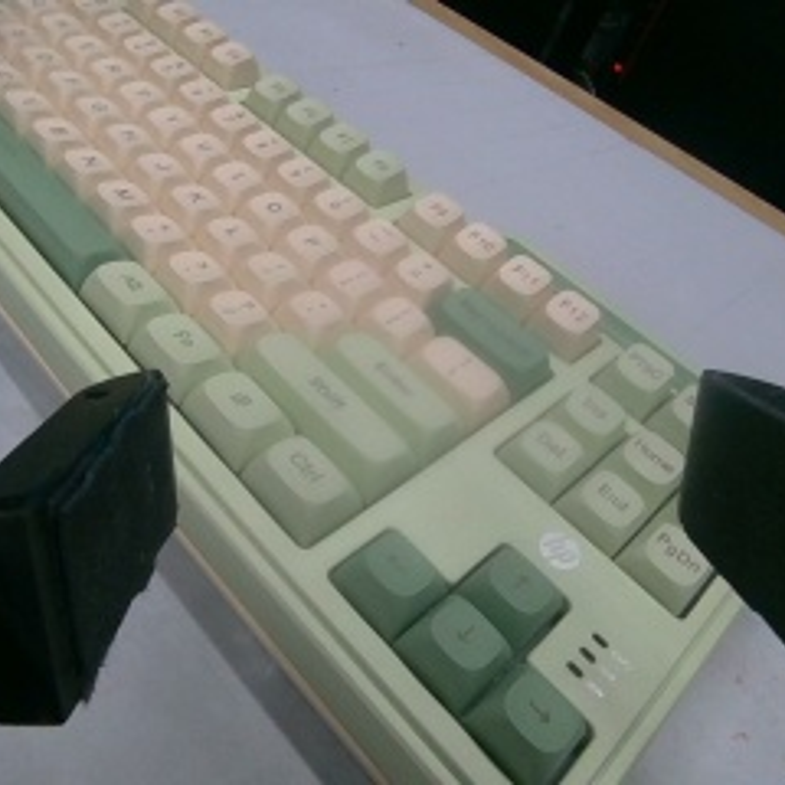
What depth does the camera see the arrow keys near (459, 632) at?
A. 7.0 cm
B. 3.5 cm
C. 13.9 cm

C

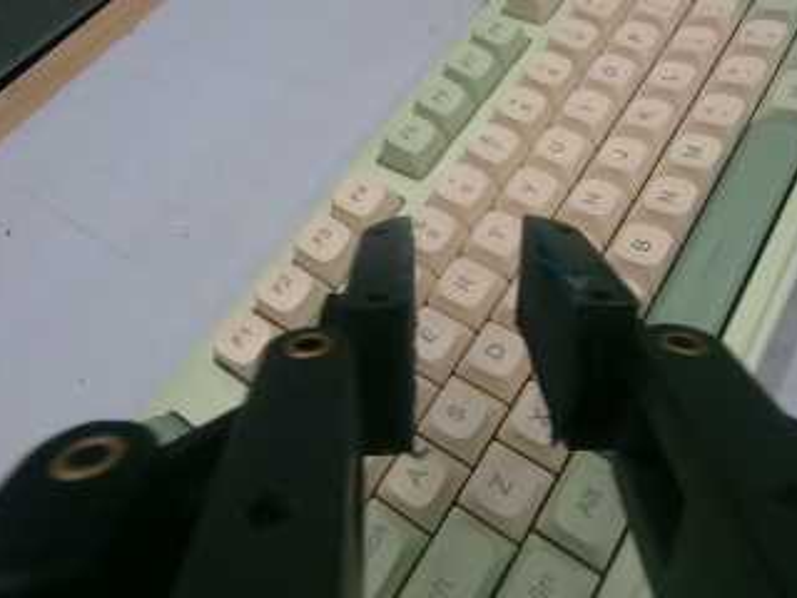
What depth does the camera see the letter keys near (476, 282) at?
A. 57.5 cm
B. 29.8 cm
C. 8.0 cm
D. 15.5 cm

D

